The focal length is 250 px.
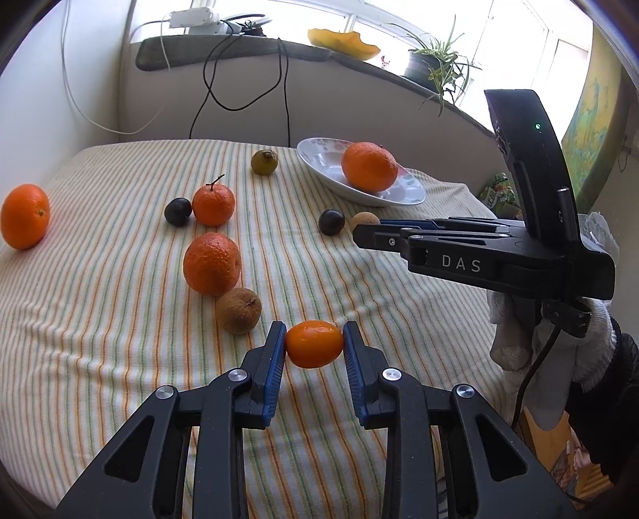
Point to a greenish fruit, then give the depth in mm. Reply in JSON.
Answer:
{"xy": [264, 162], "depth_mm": 259}

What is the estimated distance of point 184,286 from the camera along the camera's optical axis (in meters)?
0.15

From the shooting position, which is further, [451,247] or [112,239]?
[112,239]

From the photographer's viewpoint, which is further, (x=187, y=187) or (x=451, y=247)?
(x=187, y=187)

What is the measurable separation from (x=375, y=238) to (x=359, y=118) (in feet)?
1.60

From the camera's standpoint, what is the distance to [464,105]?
3.883 feet

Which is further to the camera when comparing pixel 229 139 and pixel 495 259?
pixel 229 139

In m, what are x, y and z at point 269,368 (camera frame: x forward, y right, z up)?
(0.082, -0.016, -0.037)

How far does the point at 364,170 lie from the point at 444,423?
264 mm

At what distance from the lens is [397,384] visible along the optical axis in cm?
7.1

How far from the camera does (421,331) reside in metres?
0.17

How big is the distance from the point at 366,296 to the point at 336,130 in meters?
0.49

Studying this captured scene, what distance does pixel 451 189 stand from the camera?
17.08 inches

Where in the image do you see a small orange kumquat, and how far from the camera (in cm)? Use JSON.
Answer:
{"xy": [314, 344], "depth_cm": 10.5}

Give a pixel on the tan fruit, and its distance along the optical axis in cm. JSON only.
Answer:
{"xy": [364, 220], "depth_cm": 19.1}

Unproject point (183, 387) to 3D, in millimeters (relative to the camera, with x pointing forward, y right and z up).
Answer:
(103, -69, -63)

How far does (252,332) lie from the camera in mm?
139

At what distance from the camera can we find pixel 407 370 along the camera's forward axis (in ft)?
0.48

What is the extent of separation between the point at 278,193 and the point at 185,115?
37.6cm

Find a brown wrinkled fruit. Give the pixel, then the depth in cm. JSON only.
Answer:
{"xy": [239, 310], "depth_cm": 12.3}

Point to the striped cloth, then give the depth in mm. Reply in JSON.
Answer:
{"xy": [120, 319], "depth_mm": 116}

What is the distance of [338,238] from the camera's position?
22.8 cm
